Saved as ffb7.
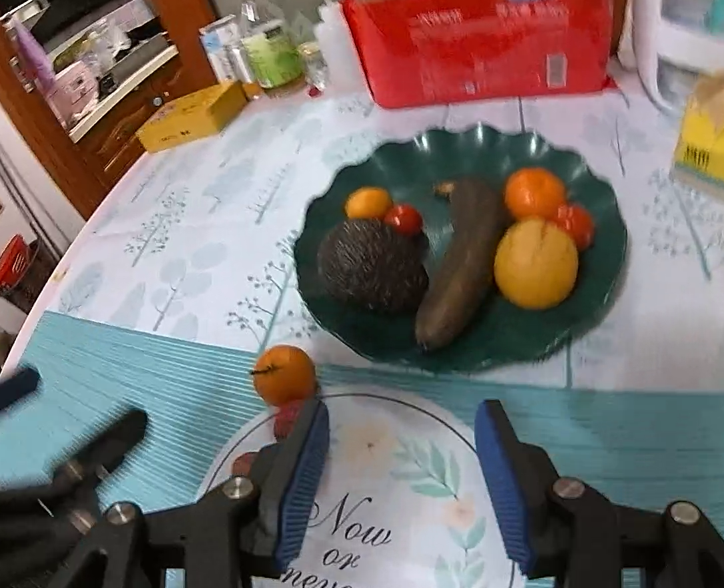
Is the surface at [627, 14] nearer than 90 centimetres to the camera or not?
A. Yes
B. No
A
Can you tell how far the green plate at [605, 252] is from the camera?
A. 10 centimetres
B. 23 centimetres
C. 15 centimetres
B
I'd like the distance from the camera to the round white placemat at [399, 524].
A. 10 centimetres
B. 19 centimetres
B
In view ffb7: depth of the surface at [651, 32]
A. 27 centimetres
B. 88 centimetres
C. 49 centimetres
A
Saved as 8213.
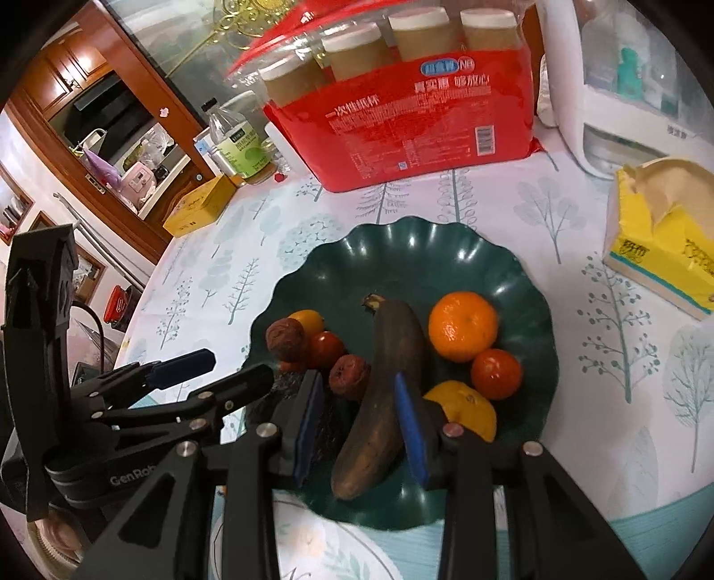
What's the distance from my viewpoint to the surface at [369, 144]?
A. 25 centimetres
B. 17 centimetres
A
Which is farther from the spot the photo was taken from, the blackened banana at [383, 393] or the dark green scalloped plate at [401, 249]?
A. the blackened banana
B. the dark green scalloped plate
B
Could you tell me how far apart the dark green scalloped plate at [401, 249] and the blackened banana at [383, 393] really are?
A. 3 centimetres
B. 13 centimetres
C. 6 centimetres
B
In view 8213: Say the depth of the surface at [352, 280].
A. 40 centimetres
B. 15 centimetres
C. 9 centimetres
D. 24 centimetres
D
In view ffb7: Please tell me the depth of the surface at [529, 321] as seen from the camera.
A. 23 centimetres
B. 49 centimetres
A
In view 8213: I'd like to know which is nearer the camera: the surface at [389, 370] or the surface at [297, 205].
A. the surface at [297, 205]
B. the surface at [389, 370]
B
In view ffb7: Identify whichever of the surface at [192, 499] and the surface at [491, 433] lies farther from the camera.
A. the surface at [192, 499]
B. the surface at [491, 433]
A
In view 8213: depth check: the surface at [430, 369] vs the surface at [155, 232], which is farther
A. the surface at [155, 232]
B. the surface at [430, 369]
A
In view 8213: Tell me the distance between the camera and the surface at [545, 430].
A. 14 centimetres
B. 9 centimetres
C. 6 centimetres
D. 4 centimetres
A
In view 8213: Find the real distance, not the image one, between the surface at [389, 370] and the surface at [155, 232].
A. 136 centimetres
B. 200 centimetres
A
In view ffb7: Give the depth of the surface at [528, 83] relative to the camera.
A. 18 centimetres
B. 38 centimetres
B
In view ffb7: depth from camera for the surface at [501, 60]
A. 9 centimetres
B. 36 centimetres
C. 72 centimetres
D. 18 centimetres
B
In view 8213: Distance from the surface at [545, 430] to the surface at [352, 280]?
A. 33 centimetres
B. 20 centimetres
B
